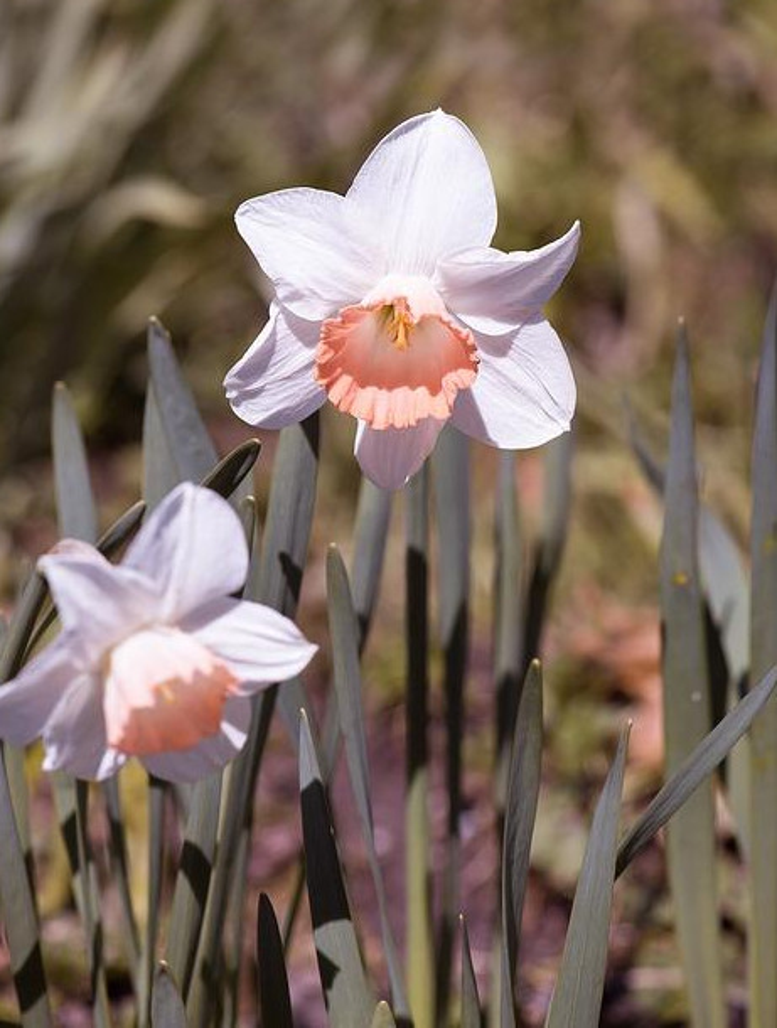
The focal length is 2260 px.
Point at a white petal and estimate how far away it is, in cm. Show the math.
Position in the image: (427, 192)
Edges: (417, 273), (435, 112)
Size in pixels = sqrt((435 - 417)^2 + (273 - 112)^2) = 162 px
Real size ≈ 3.9 cm
Distance = focal length * real size / size in pixels = 2260 * 3.9 / 162 = 54.4 cm
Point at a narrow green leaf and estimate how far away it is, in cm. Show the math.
Position in the image: (686, 712)
Edges: (681, 327), (707, 1025)
Size in pixels = sqrt((707 - 681)^2 + (1025 - 327)^2) = 698 px
Real size ≈ 20.8 cm
Distance = focal length * real size / size in pixels = 2260 * 20.8 / 698 = 67.3 cm
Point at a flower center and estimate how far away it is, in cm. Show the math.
Position in the image: (396, 356)
Edges: (316, 373), (474, 341)
Size in pixels = sqrt((474 - 316)^2 + (373 - 341)^2) = 161 px
Real size ≈ 3.9 cm
Distance = focal length * real size / size in pixels = 2260 * 3.9 / 161 = 54.7 cm
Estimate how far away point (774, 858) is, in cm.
67.3
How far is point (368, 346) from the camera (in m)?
0.551
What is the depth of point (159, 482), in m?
0.640
